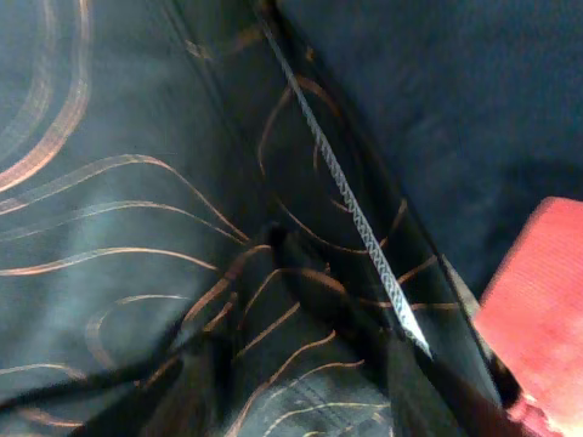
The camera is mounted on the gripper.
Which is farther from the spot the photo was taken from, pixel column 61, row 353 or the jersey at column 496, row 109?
I'd go with pixel column 61, row 353.
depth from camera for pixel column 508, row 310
Estimated at 0.082 meters.
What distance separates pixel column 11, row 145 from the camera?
Approximately 0.104 meters.
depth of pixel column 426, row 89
Around 0.087 meters.
